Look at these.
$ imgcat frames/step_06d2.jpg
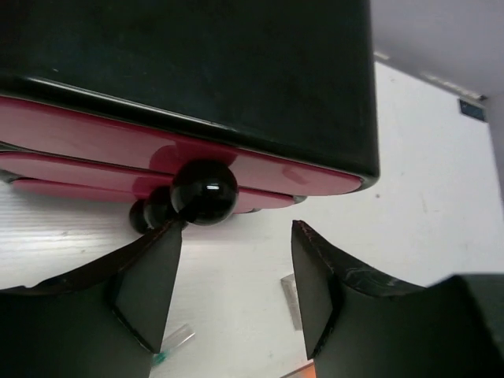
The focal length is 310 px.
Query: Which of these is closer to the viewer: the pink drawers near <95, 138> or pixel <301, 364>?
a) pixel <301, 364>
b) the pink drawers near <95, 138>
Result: b
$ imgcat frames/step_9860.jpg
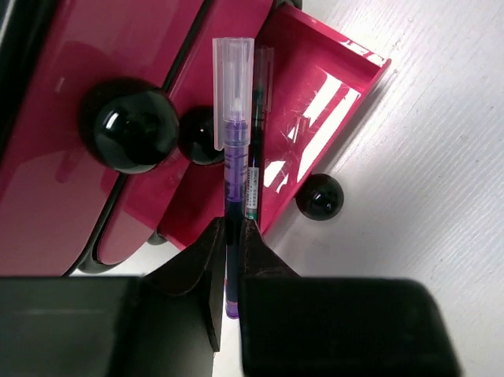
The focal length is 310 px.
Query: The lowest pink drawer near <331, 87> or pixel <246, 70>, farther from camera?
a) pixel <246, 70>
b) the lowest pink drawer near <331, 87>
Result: b
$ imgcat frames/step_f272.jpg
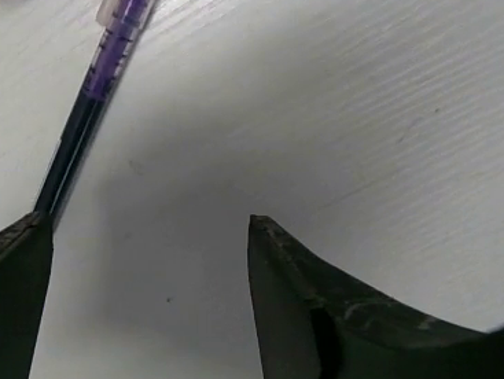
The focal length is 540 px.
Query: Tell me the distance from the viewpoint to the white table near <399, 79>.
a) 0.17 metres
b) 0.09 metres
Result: a
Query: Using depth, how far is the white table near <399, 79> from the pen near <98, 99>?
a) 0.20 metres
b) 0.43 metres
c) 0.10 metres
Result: c
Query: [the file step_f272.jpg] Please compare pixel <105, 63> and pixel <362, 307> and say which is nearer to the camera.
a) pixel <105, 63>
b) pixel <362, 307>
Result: b
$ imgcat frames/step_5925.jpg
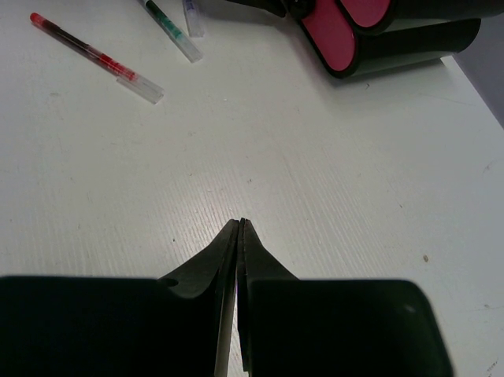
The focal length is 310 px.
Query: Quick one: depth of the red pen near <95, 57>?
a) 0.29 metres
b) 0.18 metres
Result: a
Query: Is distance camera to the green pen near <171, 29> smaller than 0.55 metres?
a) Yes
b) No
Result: a
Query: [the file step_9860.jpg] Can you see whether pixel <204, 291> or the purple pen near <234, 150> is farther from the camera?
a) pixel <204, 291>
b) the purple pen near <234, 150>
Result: b
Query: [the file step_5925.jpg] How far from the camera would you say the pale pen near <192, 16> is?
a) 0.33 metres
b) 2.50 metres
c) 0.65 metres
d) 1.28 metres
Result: a
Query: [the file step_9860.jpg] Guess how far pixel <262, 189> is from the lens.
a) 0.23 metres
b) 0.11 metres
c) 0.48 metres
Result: a
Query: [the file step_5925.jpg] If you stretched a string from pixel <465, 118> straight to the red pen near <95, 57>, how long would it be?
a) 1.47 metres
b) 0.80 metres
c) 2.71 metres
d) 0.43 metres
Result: d
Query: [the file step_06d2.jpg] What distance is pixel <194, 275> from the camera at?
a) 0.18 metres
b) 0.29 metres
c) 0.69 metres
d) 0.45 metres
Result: b
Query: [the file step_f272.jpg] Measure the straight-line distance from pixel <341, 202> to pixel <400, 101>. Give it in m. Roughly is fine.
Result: 0.04 metres.
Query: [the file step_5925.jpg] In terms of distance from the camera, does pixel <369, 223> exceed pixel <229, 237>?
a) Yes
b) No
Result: a
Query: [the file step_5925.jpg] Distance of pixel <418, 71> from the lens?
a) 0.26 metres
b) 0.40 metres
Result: b
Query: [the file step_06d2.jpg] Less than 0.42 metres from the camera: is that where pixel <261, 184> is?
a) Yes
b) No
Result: a
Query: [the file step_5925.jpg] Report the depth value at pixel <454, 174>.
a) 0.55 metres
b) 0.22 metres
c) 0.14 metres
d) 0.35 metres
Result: d
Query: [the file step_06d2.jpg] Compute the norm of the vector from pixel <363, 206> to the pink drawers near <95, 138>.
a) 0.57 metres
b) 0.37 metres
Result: b
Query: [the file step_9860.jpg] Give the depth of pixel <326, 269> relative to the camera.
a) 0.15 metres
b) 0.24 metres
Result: b
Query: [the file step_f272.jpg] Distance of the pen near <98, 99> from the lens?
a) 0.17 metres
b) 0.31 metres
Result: a
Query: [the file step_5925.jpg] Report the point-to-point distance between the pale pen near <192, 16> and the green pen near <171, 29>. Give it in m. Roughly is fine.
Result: 0.03 metres.
